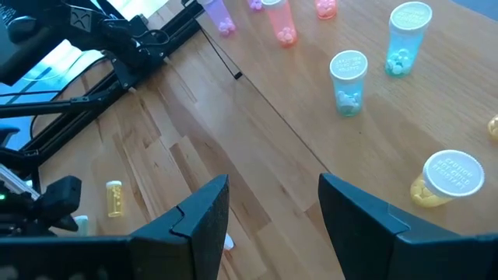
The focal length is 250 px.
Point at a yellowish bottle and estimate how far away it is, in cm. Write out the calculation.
Position in the image: (450, 180)
Opposite edges: (436, 152), (452, 199)
Span in the image = √((452 - 436)² + (199 - 152)²) = 50 px
Real span ≈ 2.7 cm
Depth = focal length × real span / span in the image = 250 × 2.7 / 50 = 13.5 cm
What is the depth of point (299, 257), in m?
0.337
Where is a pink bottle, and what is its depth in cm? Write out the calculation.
Position in the image: (277, 12)
Opposite edges: (272, 24), (292, 16)
Span in the image = √((292 - 272)² + (24 - 16)²) = 22 px
Real span ≈ 2.2 cm
Depth = focal length × real span / span in the image = 250 × 2.2 / 22 = 25.0 cm
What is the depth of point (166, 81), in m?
0.562
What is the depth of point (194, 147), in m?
0.467
